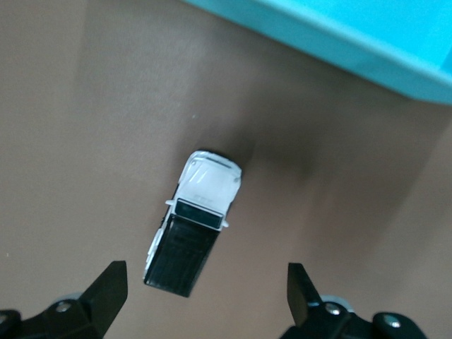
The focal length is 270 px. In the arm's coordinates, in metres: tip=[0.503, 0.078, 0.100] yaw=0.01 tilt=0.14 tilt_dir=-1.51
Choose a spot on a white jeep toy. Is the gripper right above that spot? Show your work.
White jeep toy: at (201, 212)
Where the gripper would land: (212, 228)
Error right in the image ≈ -0.009 m
Error up in the image ≈ 0.011 m
Image right, in the arm's axes = (cos(yaw), sin(yaw)) = (cos(0.01), sin(0.01)) = (1.000, 0.010)
Image up, in the arm's axes = (-sin(yaw), cos(yaw)) = (-0.010, 1.000)
Move = error right × image right + error up × image up = -0.009 × (1.000, 0.010) + 0.011 × (-0.010, 1.000) = (-0.009, 0.011) m
Goal = tip + move = (0.503, 0.078) + (-0.009, 0.011) = (0.494, 0.089) m
Distance to move = √((-0.009)² + 0.011²) = 0.014 m
Lined up (within 0.02 m)? 0.014 < 0.02, so yes
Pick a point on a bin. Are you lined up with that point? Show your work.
Bin: at (339, 36)
Where the gripper would land: (212, 228)
Error right in the image ≈ 0.069 m
Error up in the image ≈ 0.130 m
Image right, in the arm's axes = (cos(yaw), sin(yaw)) = (cos(0.01), sin(0.01)) = (1.000, 0.010)
Image up, in the arm's axes = (-sin(yaw), cos(yaw)) = (-0.010, 1.000)
Move = error right × image right + error up × image up = 0.069 × (1.000, 0.010) + 0.130 × (-0.010, 1.000) = (0.068, 0.131) m
Goal = tip + move = (0.503, 0.078) + (0.068, 0.131) = (0.571, 0.209) m
Distance to move = √(0.068² + 0.131²) = 0.148 m
Lined up (within 0.02 m)? 0.148 ≥ 0.02, so no
